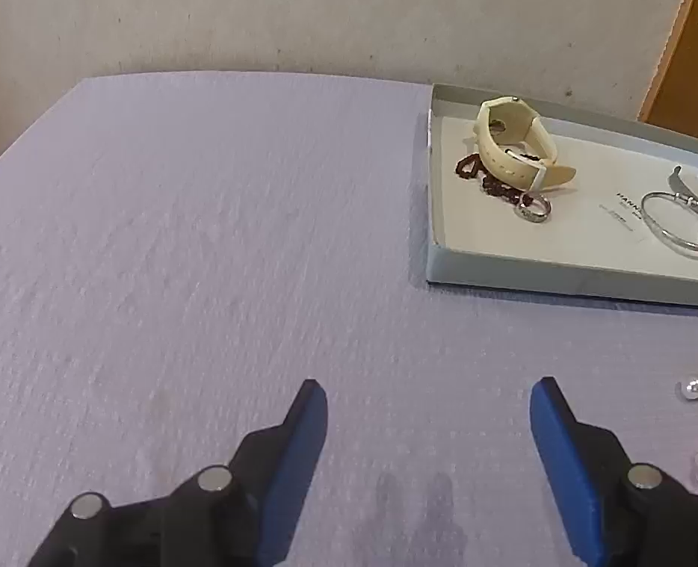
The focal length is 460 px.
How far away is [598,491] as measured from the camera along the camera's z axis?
0.07 m

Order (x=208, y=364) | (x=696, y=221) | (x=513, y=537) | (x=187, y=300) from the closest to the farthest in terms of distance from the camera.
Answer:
(x=513, y=537) → (x=208, y=364) → (x=187, y=300) → (x=696, y=221)

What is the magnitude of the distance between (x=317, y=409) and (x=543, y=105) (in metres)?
0.32

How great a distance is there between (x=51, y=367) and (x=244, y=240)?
128 millimetres

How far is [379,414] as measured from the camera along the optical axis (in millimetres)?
186

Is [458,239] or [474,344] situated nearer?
[474,344]

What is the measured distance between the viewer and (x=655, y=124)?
370 mm

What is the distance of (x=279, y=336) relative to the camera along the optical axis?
8.35 inches

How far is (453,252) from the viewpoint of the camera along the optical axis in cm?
21.0

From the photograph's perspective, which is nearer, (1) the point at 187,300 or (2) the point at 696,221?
(1) the point at 187,300

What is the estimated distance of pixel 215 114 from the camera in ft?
1.14

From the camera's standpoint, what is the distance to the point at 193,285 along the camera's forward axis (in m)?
0.23

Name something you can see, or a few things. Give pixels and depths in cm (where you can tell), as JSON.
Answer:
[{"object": "silver bangle", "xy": [679, 231]}, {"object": "cream watch", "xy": [515, 142]}, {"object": "grey tray", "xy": [619, 287], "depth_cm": 21.2}]

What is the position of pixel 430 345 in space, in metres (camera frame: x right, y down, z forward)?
(0.037, 0.029, 0.208)

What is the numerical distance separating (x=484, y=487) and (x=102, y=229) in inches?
10.09

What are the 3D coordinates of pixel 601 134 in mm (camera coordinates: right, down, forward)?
(209, -129, 332)

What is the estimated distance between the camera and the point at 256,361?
203 millimetres

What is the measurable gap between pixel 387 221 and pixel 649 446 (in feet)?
0.61
